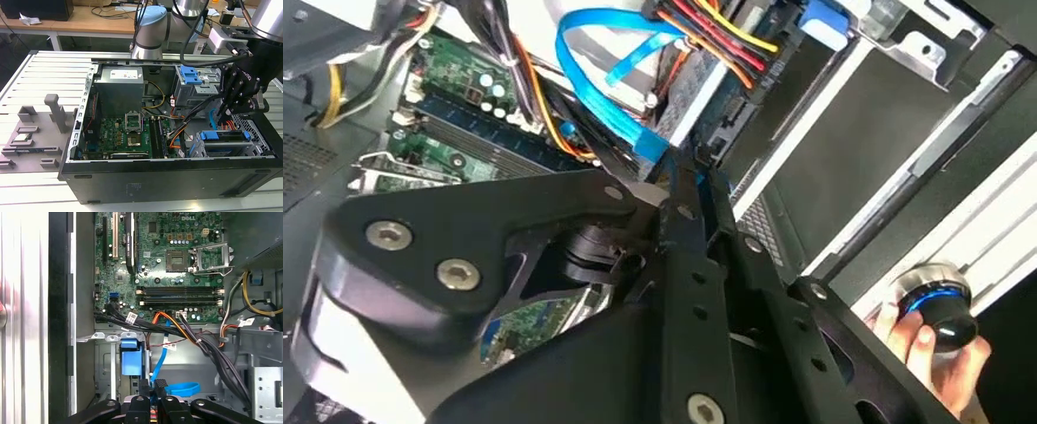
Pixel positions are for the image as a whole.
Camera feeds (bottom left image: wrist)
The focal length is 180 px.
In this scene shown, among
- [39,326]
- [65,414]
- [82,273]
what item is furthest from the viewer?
[39,326]

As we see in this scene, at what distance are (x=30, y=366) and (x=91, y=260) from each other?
0.248 metres

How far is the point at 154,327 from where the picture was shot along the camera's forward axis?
0.883 feet

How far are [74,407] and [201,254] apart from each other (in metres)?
0.322

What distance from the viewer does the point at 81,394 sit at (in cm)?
25.4

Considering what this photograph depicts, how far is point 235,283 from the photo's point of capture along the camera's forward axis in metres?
0.338

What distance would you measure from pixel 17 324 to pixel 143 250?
0.296 m

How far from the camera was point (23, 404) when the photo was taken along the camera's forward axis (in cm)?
35.5

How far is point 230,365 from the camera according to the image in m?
0.247

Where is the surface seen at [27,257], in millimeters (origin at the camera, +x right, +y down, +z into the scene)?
(-233, -129, 358)

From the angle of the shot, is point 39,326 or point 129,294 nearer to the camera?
point 129,294

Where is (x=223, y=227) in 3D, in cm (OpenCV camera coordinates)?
(15.9, -17.7, 33.2)

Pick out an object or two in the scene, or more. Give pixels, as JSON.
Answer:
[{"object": "blue cable", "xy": [181, 388]}]

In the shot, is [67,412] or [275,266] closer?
[67,412]

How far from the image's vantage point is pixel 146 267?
13.17 inches

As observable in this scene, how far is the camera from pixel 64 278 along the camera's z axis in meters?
0.178

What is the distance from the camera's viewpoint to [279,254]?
24.2 centimetres

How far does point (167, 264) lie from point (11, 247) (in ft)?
1.052
